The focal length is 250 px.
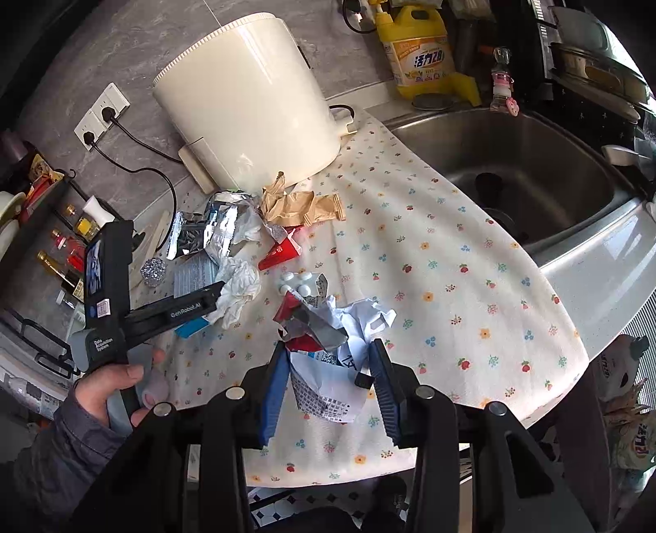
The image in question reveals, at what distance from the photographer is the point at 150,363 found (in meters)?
0.186

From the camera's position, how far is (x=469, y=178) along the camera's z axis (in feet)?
1.386

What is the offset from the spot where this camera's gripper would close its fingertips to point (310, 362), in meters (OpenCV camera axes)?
(-0.009, 0.002, -0.015)

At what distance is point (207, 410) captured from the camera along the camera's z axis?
0.209 feet

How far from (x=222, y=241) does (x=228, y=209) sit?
0.134 feet

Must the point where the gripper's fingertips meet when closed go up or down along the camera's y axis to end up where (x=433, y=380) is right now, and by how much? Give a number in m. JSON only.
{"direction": "down", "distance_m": 0.029}

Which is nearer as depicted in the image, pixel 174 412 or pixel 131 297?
pixel 174 412

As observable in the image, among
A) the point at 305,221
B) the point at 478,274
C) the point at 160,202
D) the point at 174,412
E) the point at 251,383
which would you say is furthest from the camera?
the point at 160,202

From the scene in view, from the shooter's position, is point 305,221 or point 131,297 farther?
point 131,297

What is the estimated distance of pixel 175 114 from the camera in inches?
9.31

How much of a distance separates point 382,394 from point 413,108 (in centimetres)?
50.0

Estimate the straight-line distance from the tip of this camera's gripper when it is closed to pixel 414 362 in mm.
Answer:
69

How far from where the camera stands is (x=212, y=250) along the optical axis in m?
0.275

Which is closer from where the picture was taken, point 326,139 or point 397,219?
point 397,219

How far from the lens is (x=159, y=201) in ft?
1.760

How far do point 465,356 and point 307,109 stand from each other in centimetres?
32.1

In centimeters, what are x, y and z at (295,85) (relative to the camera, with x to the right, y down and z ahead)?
(-4.0, -24.2, 24.1)

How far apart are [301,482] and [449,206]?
265mm

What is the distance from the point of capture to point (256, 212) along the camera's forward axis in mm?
292

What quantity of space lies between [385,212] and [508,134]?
36.5cm

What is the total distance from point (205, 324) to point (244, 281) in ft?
0.231

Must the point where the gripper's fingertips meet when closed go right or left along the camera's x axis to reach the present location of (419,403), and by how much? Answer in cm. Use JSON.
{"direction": "right", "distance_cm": 2.8}

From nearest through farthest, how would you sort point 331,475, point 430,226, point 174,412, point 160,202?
point 174,412 → point 331,475 → point 430,226 → point 160,202

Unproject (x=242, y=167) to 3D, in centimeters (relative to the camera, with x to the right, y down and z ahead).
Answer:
(-11.8, -15.5, 30.7)

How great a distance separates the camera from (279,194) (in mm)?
263

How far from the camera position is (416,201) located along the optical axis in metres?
0.234

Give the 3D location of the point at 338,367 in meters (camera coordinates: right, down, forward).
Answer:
(0.005, 0.041, 0.115)
